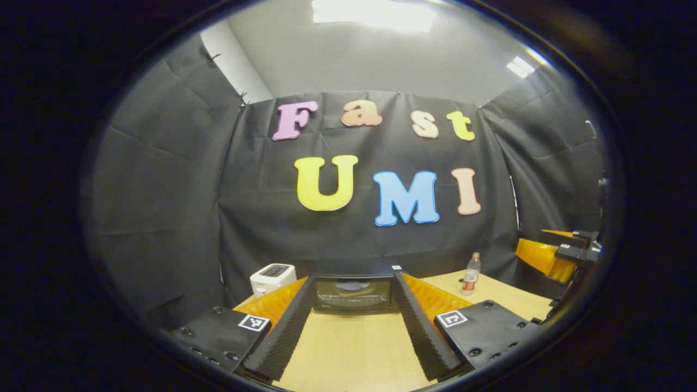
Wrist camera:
The camera is separated from the closed electric oven at <353, 294> by 53 centimeters.
Between the closed electric oven at <353, 294> and pixel <365, 100>, the distance is 129 centimeters.
The 3D distance between pixel <344, 130> and pixel <410, 98> comes to 62 centimeters.
Pixel <246, 138> lies at roughly 99 centimeters from the camera.
Pixel <410, 98> is at a depth of 104 centimeters.
